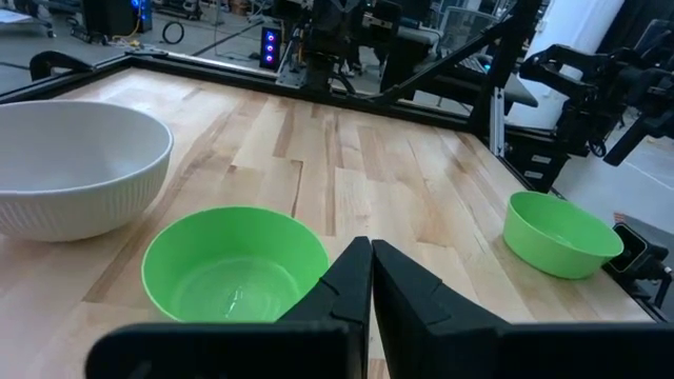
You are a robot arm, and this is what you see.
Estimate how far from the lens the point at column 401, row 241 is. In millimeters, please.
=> 358 mm
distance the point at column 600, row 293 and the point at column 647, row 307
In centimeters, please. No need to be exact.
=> 4 cm
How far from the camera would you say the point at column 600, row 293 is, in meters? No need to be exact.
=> 0.35 m
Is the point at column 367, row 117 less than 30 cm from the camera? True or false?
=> false
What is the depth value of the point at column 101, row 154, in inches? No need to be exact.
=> 12 in
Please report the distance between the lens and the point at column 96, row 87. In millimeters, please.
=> 523 mm
